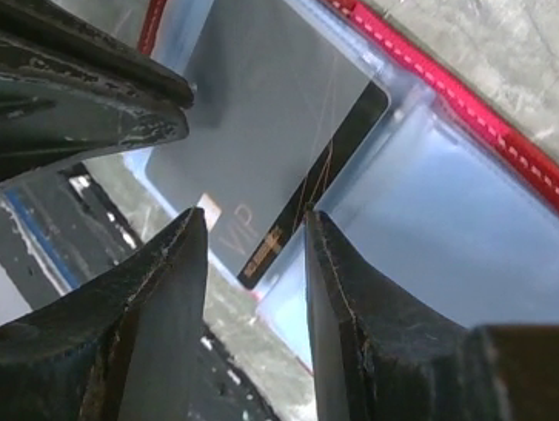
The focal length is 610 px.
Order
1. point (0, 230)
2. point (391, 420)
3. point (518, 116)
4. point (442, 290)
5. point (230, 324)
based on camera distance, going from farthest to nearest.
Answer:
1. point (0, 230)
2. point (230, 324)
3. point (442, 290)
4. point (518, 116)
5. point (391, 420)

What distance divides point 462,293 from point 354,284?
0.059 metres

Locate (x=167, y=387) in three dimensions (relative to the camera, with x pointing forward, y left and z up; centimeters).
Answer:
(10.9, 2.0, -3.1)

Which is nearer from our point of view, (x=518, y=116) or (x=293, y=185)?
(x=518, y=116)

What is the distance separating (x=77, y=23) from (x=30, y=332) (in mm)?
91

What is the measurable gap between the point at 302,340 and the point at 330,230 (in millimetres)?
70

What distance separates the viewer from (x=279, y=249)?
6.93 inches

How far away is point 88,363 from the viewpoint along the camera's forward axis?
0.215 ft

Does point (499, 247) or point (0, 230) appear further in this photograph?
point (0, 230)

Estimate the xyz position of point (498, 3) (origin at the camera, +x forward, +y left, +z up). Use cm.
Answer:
(11.9, -4.4, 4.2)

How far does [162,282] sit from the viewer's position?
10.1cm

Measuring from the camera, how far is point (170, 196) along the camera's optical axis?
0.198 meters

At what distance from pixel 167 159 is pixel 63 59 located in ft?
0.192

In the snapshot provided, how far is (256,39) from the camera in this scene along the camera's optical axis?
151 mm

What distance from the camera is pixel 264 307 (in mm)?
192

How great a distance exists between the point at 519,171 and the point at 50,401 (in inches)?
4.18

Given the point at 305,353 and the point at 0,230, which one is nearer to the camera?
the point at 305,353

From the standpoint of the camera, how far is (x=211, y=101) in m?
0.170

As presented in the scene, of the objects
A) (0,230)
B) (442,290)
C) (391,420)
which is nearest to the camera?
(391,420)

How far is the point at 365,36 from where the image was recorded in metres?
0.136

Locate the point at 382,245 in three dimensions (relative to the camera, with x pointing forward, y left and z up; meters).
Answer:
(0.154, -0.026, -0.009)

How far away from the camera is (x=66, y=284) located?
0.289 metres

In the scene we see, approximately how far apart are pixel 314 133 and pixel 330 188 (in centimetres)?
1.5
